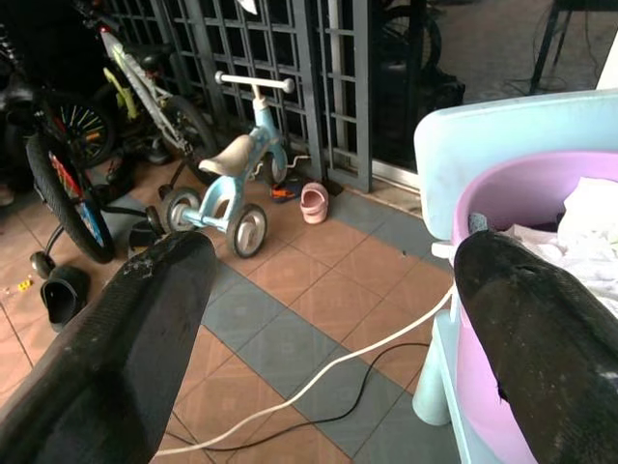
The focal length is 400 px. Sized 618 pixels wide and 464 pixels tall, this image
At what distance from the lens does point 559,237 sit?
43.7cm

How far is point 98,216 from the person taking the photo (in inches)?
50.83

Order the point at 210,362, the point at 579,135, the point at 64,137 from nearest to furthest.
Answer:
the point at 579,135 < the point at 210,362 < the point at 64,137

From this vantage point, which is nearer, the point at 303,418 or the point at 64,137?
the point at 303,418

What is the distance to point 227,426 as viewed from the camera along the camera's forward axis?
904 mm

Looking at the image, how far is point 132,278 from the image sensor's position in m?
0.070

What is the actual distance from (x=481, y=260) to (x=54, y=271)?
4.669ft

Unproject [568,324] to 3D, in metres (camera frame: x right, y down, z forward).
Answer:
(0.041, 0.015, 0.063)

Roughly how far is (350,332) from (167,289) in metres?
1.011

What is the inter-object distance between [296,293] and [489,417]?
2.358ft

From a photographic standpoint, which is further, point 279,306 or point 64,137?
point 64,137

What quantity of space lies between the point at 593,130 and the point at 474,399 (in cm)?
36.9

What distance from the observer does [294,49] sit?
1.301 metres

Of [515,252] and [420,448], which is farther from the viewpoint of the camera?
[420,448]

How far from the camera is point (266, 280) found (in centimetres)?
120.2

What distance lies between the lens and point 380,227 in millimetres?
1315

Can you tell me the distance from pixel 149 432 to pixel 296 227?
1.298 metres

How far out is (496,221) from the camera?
0.493 meters

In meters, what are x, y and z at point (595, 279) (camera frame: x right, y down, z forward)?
(0.251, 0.046, 0.351)

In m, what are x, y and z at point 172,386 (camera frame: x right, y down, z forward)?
(-0.026, 0.030, 0.074)

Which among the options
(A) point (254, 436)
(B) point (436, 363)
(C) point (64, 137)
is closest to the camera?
(B) point (436, 363)

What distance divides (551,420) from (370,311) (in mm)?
1037

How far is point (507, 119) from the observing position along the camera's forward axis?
491 mm
